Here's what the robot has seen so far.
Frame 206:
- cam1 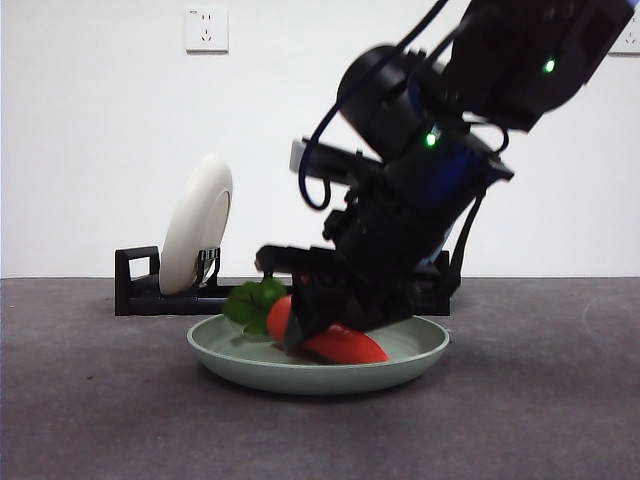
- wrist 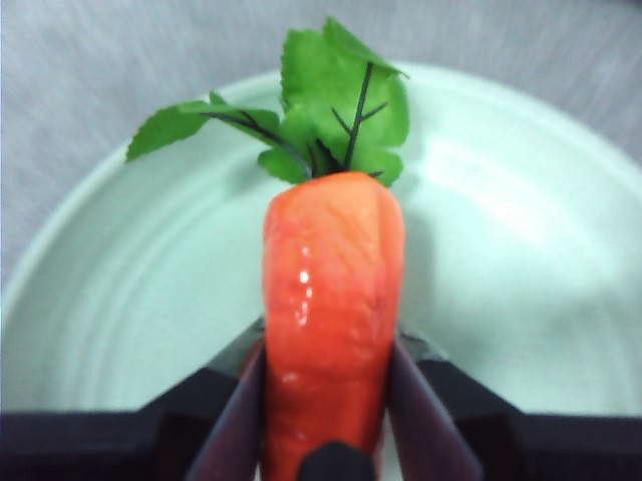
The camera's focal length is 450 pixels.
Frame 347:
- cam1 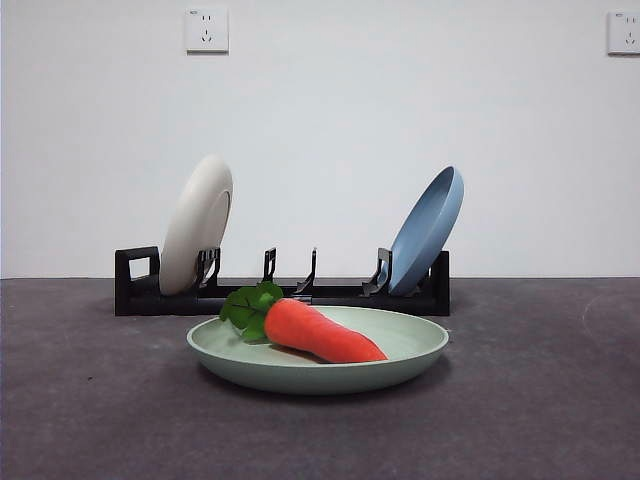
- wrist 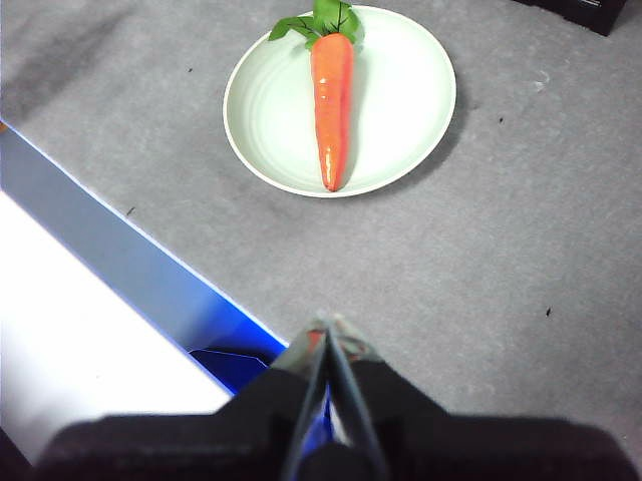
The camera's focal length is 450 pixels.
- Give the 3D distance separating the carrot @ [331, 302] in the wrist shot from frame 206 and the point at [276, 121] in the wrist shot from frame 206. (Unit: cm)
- Roughly 6.4 centimetres in a straight line.
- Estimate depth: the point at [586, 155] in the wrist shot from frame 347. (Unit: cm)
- 35.7 centimetres.
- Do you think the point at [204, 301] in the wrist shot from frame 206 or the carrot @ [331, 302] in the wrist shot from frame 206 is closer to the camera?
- The carrot @ [331, 302] in the wrist shot from frame 206, I think.
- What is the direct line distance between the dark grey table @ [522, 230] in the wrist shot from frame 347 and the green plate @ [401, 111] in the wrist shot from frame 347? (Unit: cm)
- Estimated: 14.3 centimetres.
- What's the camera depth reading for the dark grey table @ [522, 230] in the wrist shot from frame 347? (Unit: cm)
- The depth is 34.3 centimetres.
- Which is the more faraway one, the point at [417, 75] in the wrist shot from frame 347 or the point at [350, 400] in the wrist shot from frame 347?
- The point at [417, 75] in the wrist shot from frame 347, I'd say.
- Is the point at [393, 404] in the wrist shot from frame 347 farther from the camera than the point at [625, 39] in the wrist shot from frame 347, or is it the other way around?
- The point at [625, 39] in the wrist shot from frame 347 is farther.
